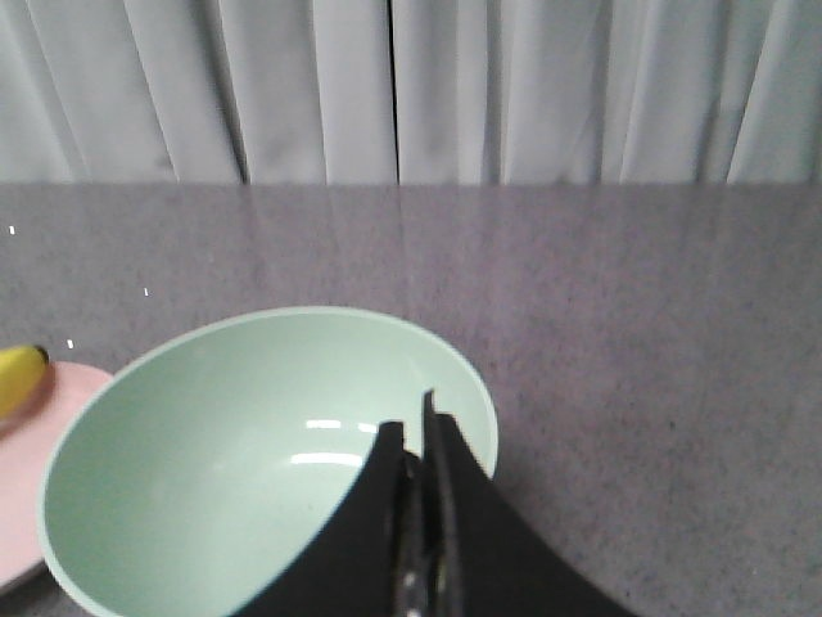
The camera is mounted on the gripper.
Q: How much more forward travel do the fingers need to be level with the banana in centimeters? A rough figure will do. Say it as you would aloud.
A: Twenty-eight centimetres.
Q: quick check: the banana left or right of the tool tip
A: Left.
